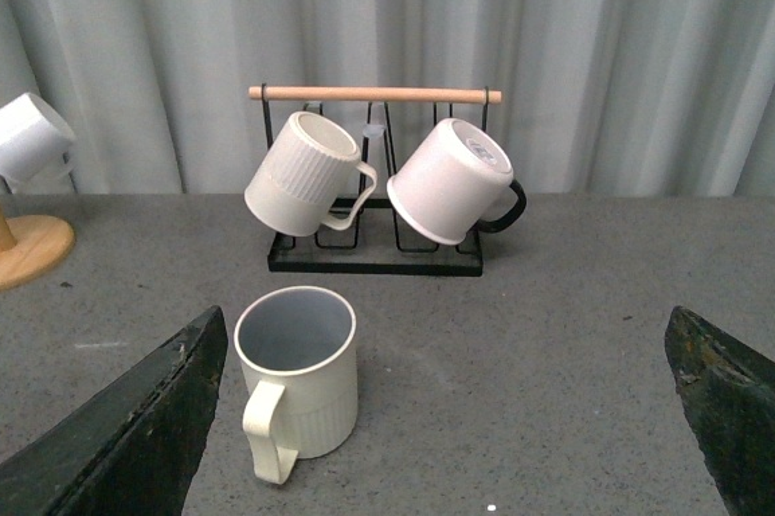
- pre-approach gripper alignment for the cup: 67 mm left and 190 mm down
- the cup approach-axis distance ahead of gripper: 153 mm
